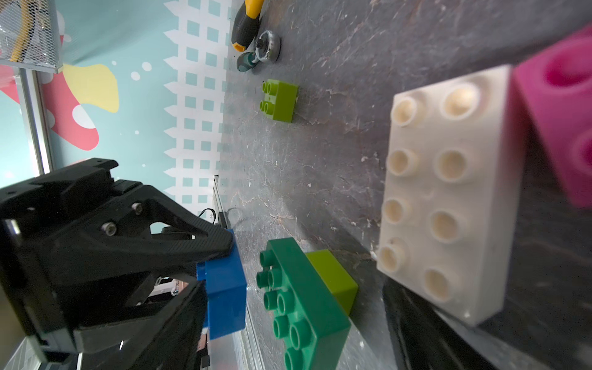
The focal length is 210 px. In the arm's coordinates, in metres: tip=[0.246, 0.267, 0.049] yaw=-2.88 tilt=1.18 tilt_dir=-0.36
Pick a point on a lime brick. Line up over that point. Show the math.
Lime brick: at (338, 280)
Spot straight below the gripper: (309, 293)
Offset right in the picture ≈ -0.008 m (measured in the arm's xy plane; from this camera angle, the point appears right of the landing spot)
Offset up in the picture ≈ -0.001 m
Picture right, in the arm's axes = (cos(yaw), sin(yaw)) = (cos(-2.88), sin(-2.88)) = (-0.966, -0.259)
Picture up, in the arm's axes = (-sin(yaw), cos(yaw)) = (0.259, -0.966)
Move = offset right · picture right + offset up · picture up = -0.008 · (-0.966, -0.259) + (-0.001) · (0.259, -0.966) = (0.007, 0.003) m
Target = tip + move = (0.246, 0.267) + (0.007, 0.003) = (0.253, 0.270) m
Length of the move = √(0.007² + 0.003²) = 0.008 m
Already lined up (within 0.02 m)? 0.008 < 0.02, so yes
